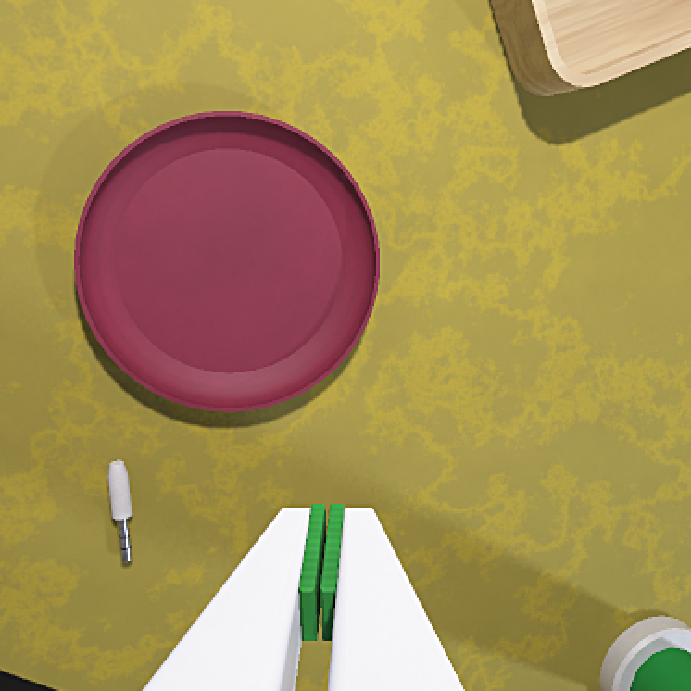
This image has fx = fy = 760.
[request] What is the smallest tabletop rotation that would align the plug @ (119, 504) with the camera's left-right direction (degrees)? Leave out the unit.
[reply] 88
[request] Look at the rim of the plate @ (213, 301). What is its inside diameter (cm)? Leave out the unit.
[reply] 16.8
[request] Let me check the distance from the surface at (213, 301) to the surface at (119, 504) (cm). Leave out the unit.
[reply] 13.4
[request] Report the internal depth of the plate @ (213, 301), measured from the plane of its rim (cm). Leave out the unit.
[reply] 1.7
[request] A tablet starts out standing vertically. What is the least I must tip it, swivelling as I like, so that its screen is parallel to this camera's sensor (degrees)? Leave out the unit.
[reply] 73
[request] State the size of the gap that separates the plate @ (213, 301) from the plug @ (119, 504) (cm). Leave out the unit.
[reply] 5.0
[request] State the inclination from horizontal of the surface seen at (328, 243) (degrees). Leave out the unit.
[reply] 0
